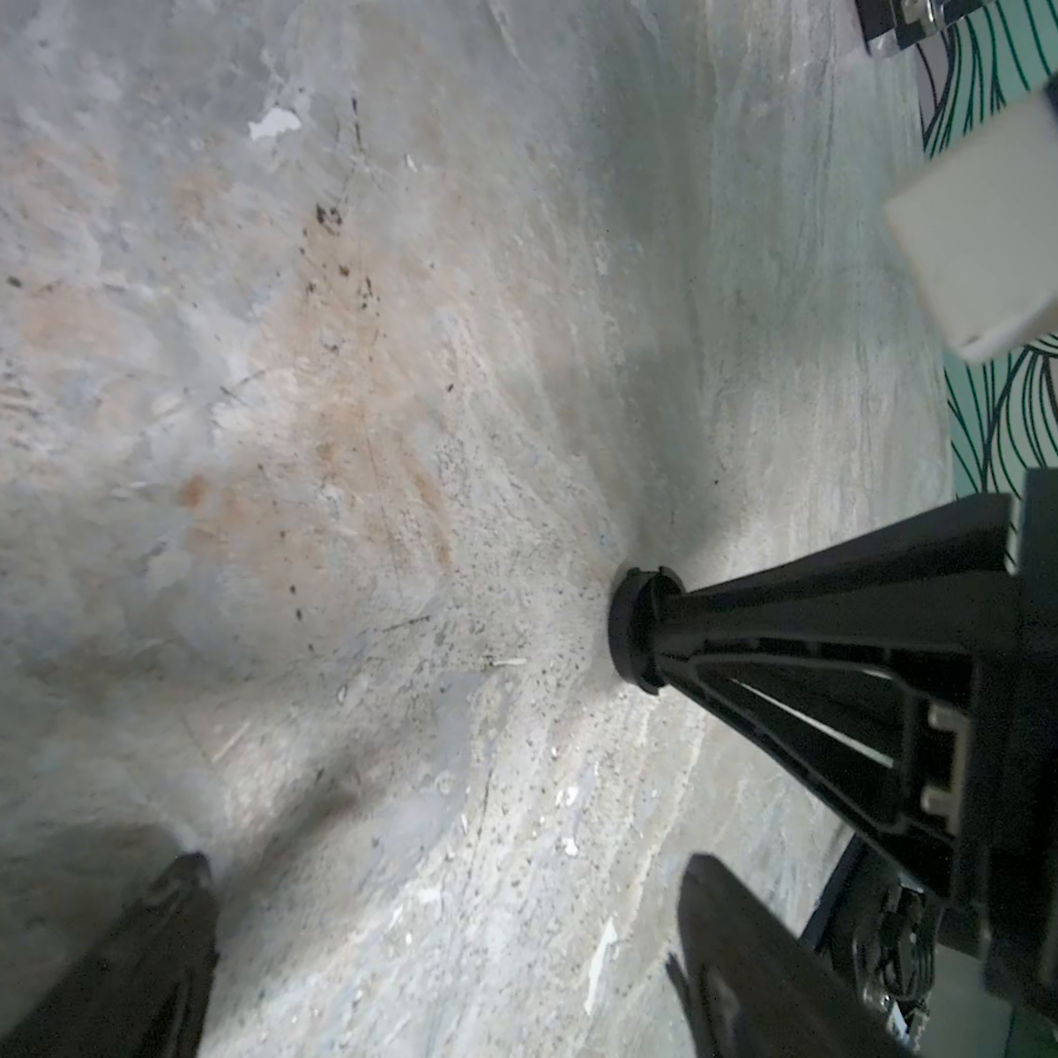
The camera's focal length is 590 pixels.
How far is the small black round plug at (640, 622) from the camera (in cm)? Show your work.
Physical size ≈ 3.2 cm
Edge pixels: (628, 682), (652, 570)
Apparent size = sqrt((652 - 628)^2 + (682 - 570)^2) = 115 px
Distance = focal length * physical size / apparent size = 590 * 3.2 / 115 = 16.4 cm
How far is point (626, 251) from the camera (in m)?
0.189
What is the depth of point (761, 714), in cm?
16.1
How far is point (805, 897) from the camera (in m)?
0.263
